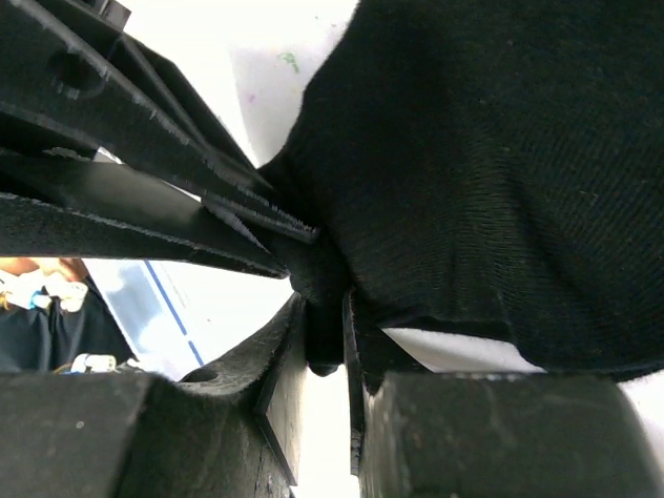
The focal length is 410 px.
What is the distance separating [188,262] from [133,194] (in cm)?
2.3

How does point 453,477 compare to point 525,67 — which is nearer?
point 453,477

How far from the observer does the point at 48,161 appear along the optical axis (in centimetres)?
10.1

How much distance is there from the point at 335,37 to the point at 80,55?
62 millimetres

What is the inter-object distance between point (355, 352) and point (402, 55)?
69 mm

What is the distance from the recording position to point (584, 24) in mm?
67

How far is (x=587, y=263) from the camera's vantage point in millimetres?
82

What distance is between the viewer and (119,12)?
0.408ft

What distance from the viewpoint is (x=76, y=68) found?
0.262 feet

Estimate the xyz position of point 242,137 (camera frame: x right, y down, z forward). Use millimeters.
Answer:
(-37, -46, 170)

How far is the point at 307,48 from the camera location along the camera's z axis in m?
0.12

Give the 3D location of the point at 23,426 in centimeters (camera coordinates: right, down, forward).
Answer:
(-2.4, 1.4, 3.3)

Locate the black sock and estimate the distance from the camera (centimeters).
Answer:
[501, 174], 8.9 centimeters

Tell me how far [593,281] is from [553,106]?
3.6cm

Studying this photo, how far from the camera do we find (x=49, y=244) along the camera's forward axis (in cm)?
9.5

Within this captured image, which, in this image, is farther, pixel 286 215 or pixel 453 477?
pixel 286 215

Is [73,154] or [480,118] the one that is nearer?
[480,118]

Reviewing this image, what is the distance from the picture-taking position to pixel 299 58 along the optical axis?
12.5 cm
